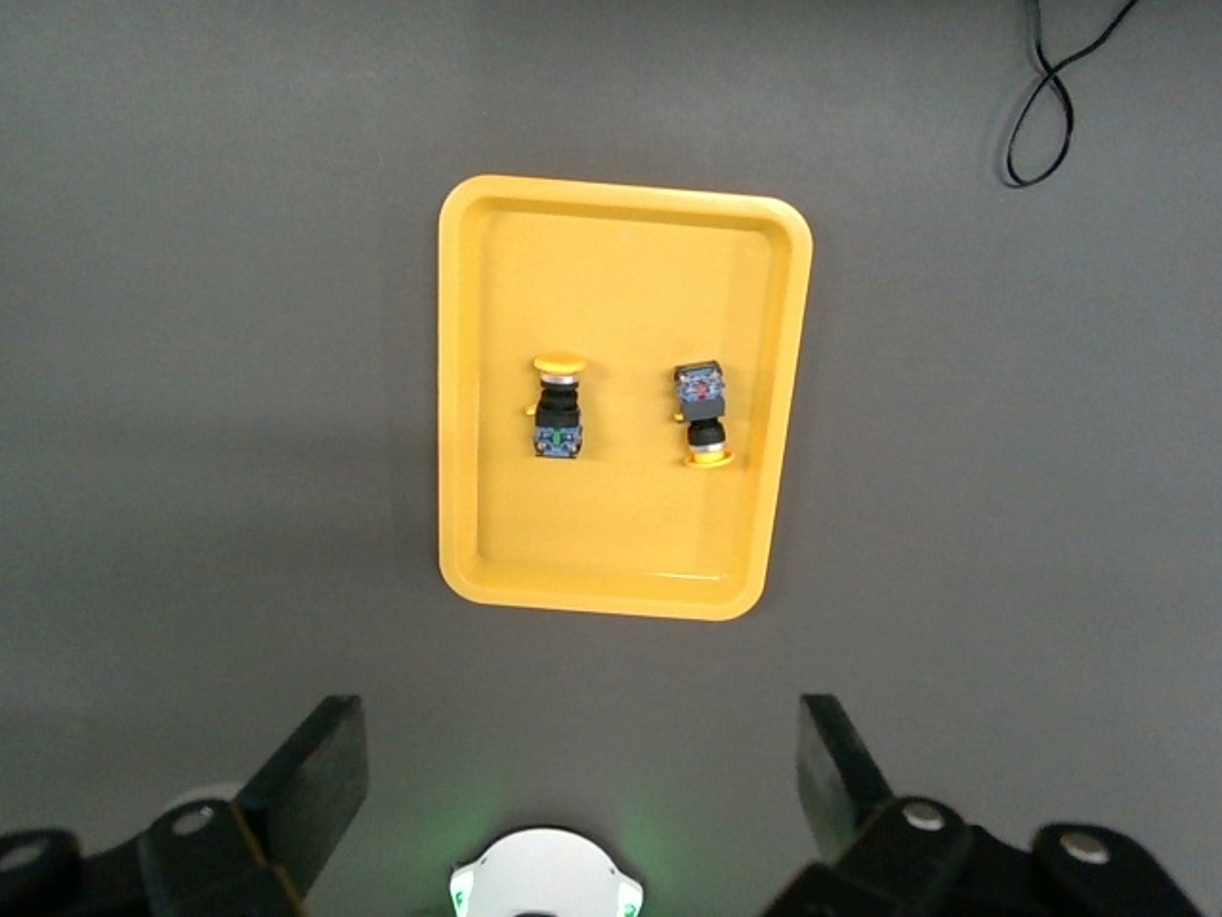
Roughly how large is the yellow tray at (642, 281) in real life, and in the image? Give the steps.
Real size ~ 33.2 cm
Edge pixels: (596, 610), (630, 187)
Size in pixels = sqrt((630 - 596)**2 + (610 - 187)**2) = 424 px
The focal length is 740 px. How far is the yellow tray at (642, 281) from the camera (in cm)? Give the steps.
Depth = focal length * real size / size in pixels = 740 * 33.2 / 424 = 57.9 cm
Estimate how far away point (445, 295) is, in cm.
53.8
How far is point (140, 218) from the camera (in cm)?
55.4
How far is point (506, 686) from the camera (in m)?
0.671
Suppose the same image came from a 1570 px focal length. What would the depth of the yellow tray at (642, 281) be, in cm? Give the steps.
Depth = focal length * real size / size in pixels = 1570 * 33.2 / 424 = 122.9 cm
